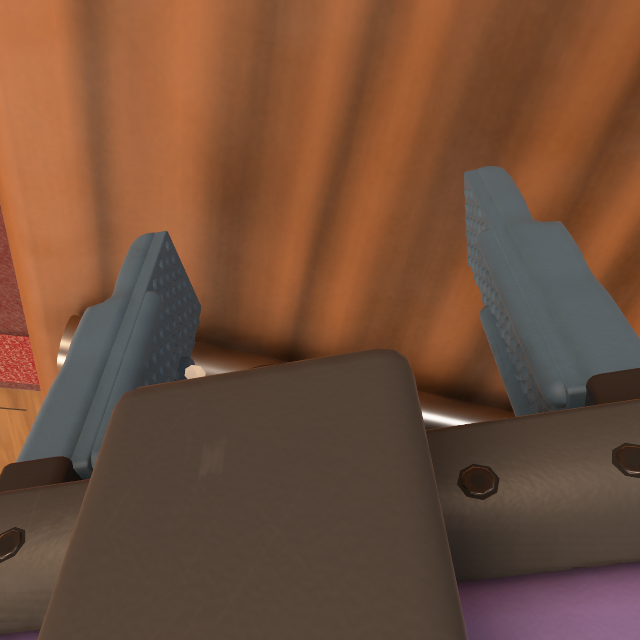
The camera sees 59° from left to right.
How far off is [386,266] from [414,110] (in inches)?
2.11

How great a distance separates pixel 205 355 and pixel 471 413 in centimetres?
10.8

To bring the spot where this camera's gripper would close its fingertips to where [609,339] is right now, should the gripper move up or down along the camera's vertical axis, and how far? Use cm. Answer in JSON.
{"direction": "down", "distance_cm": 2.4}

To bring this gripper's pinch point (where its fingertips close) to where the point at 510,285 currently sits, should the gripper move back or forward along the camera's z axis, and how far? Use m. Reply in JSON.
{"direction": "back", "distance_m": 0.049}

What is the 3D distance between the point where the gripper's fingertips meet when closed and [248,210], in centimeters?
3.5

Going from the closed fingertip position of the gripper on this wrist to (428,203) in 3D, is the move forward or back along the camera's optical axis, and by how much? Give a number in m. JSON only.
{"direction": "forward", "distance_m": 0.022}

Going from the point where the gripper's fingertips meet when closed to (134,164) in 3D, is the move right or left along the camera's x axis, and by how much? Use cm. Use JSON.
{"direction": "left", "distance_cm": 5.5}

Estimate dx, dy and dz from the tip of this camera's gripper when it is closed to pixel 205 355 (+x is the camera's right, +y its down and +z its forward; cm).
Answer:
(-4.2, 3.4, 4.6)

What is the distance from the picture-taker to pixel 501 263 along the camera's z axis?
4.46 inches

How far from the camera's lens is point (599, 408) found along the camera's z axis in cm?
7.1

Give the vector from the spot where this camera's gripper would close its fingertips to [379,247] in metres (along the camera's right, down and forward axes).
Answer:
(0.019, -0.003, 0.032)

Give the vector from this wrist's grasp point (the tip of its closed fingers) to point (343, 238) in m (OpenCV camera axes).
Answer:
(0.007, -0.006, 0.029)

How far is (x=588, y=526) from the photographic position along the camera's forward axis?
0.199 ft

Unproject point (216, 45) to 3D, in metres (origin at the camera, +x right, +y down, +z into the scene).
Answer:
(-0.027, -0.071, 0.147)

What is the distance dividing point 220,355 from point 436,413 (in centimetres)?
8.7

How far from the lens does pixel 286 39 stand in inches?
5.77

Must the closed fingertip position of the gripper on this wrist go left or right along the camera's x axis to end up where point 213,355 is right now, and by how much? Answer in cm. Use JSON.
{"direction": "left", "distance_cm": 3.9}

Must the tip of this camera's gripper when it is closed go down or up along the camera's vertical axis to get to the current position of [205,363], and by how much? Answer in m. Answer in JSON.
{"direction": "down", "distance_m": 0.036}

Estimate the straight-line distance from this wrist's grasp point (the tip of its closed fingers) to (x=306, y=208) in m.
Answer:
0.027

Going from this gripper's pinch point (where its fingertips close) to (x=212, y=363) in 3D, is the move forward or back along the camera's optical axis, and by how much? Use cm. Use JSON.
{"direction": "forward", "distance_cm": 4.6}
